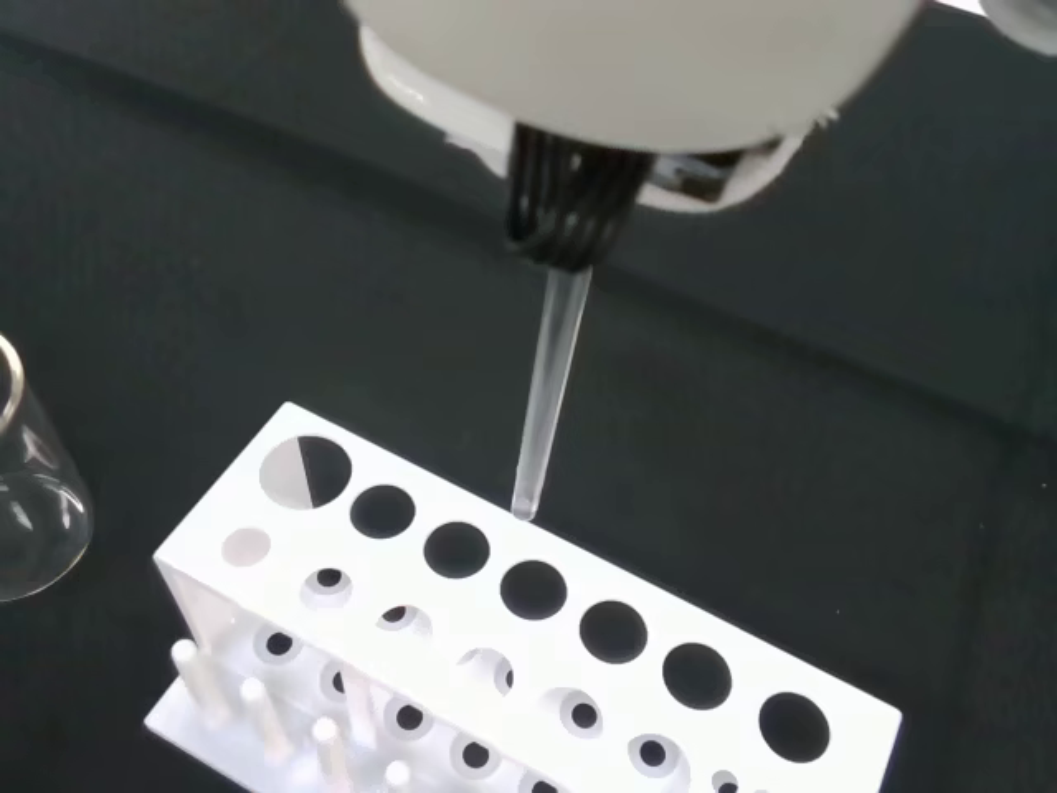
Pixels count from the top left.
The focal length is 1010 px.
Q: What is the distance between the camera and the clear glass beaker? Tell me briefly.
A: Close to 38.2 centimetres.
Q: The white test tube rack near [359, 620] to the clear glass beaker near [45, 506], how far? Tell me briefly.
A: Around 14.6 centimetres.
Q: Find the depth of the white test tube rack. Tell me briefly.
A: Approximately 31.9 centimetres.
